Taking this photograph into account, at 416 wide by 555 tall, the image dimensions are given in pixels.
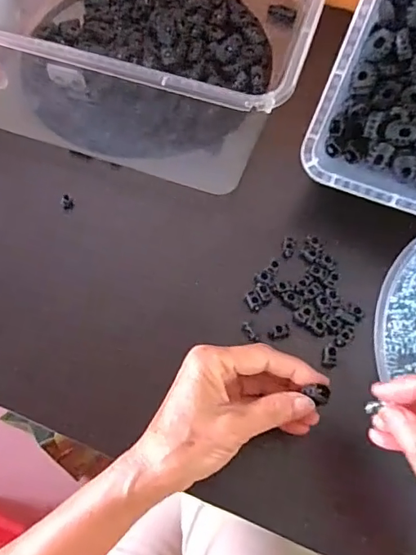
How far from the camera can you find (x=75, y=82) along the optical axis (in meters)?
0.335

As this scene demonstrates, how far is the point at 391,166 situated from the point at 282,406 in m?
0.199

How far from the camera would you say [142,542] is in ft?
1.568

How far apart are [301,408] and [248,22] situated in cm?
38.5

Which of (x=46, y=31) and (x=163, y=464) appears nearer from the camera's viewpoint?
(x=163, y=464)

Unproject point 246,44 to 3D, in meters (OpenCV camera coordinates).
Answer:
(0.035, -0.227, 0.488)

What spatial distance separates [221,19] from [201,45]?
4.5cm

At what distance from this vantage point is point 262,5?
0.519 m

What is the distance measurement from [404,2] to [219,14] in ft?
0.696

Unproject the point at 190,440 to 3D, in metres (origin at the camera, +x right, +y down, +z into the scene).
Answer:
(-0.012, 0.095, 0.294)

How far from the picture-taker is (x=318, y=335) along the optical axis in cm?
38.6

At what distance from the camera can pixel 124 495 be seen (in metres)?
0.288

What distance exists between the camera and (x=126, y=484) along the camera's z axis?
11.40 inches

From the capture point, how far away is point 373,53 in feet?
1.208

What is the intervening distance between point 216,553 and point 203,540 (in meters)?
0.017

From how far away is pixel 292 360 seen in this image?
320mm

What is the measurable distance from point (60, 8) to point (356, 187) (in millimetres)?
376

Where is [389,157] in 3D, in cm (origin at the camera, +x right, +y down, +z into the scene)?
(13.1, -8.9, 38.6)

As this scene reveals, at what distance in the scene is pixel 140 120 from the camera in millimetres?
438

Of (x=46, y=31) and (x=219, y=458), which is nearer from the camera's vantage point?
(x=219, y=458)
